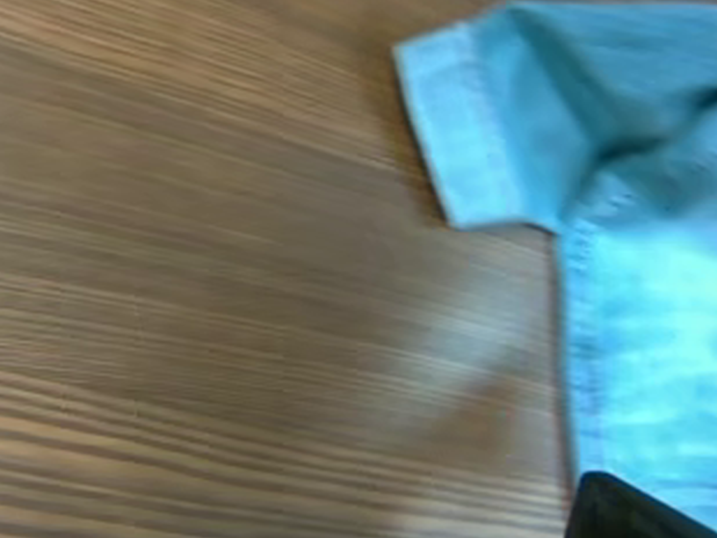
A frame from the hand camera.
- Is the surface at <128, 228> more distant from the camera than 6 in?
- yes
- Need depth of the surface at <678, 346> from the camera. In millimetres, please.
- 447 mm
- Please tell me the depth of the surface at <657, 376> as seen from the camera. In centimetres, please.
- 43.6 cm
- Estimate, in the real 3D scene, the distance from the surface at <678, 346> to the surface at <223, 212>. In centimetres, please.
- 27.4 cm
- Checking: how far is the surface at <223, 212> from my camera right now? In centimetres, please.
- 30.3 cm
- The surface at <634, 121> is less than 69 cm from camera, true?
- yes
